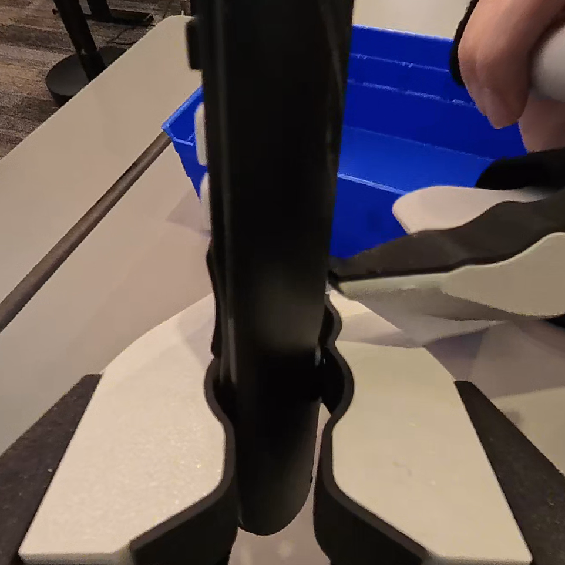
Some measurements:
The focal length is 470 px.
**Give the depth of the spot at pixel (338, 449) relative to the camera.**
Looks like 7.6 centimeters.

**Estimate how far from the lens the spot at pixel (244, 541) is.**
Around 28.9 centimeters.

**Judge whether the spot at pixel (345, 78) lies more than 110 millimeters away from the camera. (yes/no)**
no

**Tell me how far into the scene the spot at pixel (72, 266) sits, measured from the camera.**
Maybe 45.3 centimeters.

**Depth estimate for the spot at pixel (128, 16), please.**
Maybe 236.2 centimeters.

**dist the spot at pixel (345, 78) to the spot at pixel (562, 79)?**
Around 11.0 centimeters, point to point.

